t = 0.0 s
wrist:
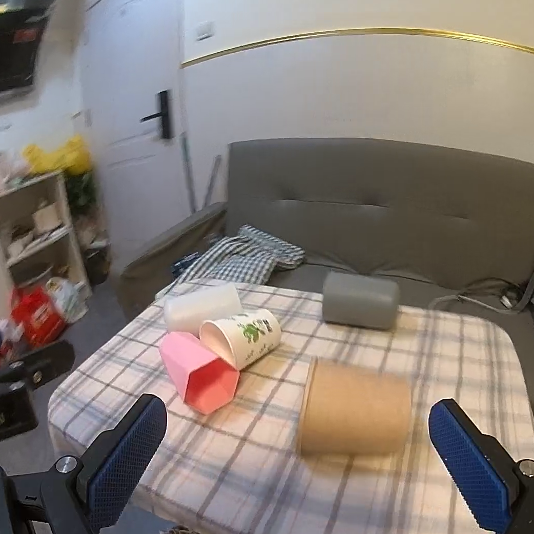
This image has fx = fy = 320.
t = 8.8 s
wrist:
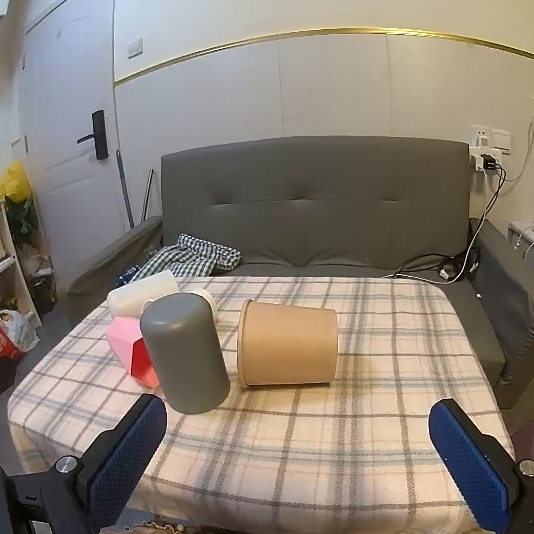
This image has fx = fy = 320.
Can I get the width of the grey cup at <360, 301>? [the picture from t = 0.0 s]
Around 7 centimetres
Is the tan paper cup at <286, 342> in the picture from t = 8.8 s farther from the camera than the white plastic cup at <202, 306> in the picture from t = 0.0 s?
Nope
